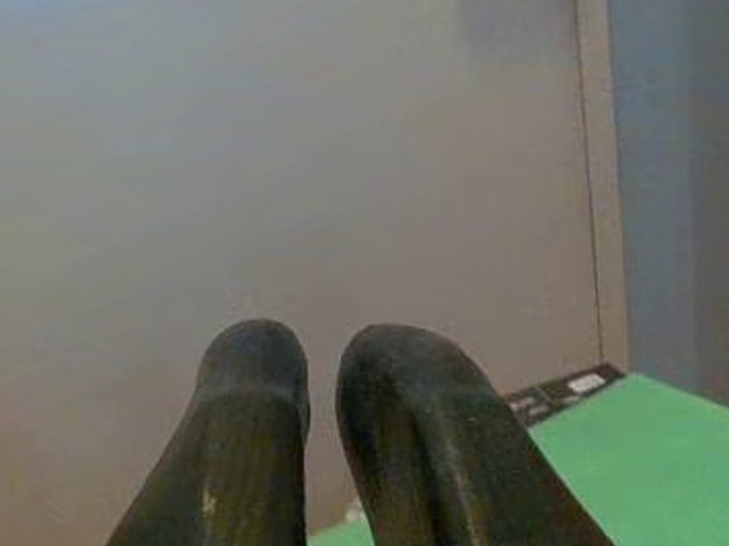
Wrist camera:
Need depth of the point at 152,27 from the camera. 29.3 inches
Estimate how far from the lens the point at 93,161 is. 29.9 inches
Of the point at 649,44 and the point at 274,35, which one is farther from the camera? the point at 649,44
